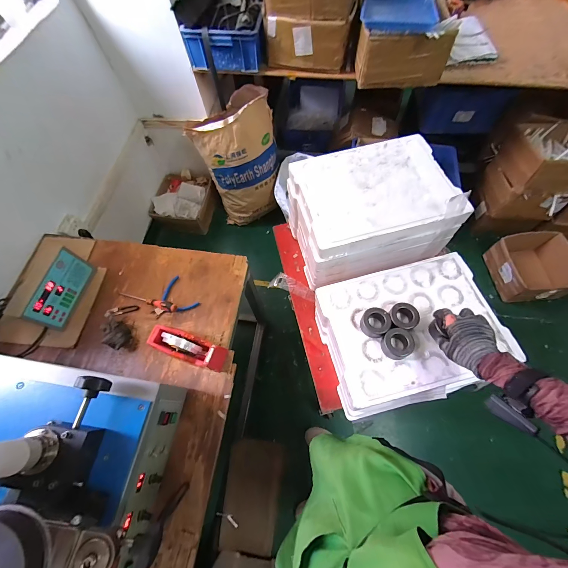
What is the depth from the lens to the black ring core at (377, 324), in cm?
62.6
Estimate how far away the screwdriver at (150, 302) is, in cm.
89.9
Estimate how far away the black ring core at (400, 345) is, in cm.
60.2
